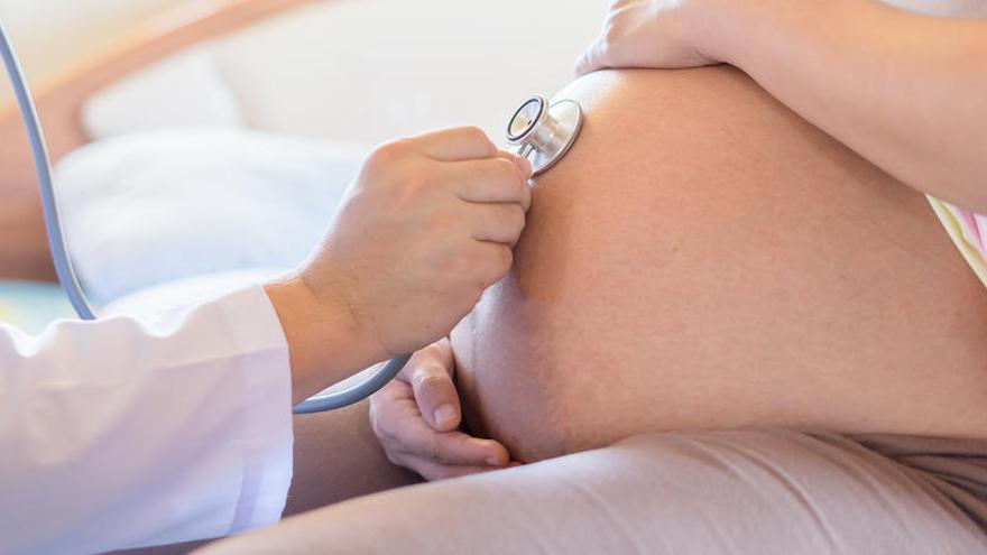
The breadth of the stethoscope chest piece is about 3.7 centimeters.
